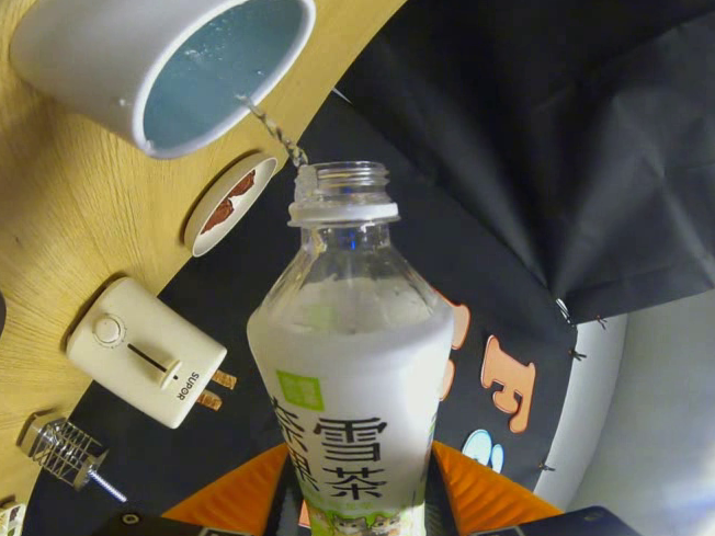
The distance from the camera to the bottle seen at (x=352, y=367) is 7.7 centimetres.
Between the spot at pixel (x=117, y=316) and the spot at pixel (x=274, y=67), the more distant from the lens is the spot at pixel (x=117, y=316).
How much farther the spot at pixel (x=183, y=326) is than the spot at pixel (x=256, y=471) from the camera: 24.2 centimetres.
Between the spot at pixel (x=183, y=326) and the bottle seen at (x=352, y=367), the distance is 33.1 centimetres.
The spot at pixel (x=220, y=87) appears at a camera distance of 10.7 centimetres.
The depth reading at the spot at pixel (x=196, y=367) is 33.5 centimetres.
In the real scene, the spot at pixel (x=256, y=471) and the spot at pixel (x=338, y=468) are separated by 3.9 centimetres, point to point.
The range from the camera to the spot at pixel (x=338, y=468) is 8.9 centimetres.
